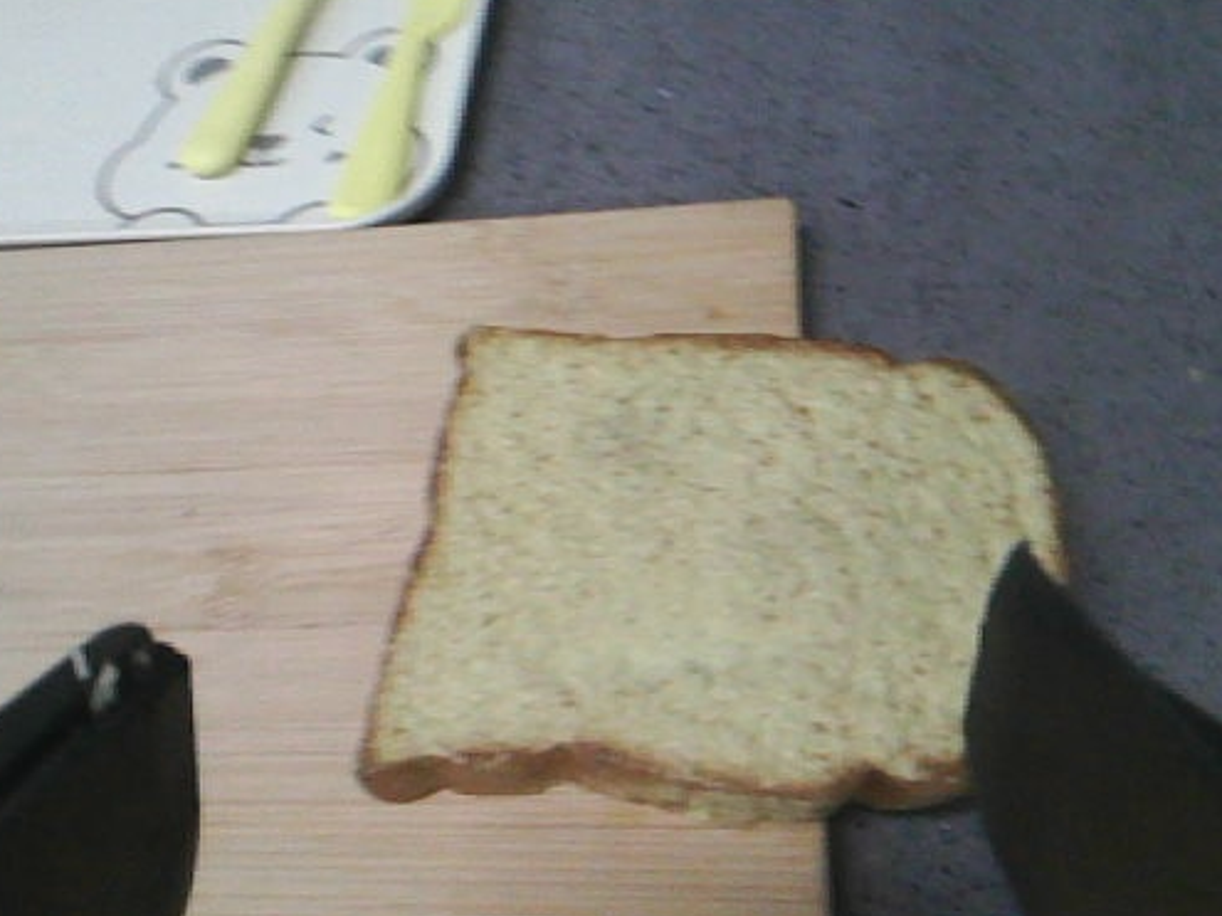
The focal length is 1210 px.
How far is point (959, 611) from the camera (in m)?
0.25
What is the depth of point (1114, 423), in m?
0.31
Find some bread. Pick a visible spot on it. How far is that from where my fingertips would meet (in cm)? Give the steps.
Where the fingertips would meet: pixel (578, 702), depth ≈ 11.7 cm
Bread: pixel (712, 556), depth ≈ 27.1 cm
Forward = object depth − fingertip depth = 27.1 − 11.7 = 15.4 cm
Right of the fingertips ≈ 3.4 cm
Down from the fingertips ≈ 1.0 cm
Total distance = √(forward² + right² + down²) = √(15.4² + 3.4² + 1.0²) = 15.8 cm
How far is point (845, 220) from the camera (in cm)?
36.3
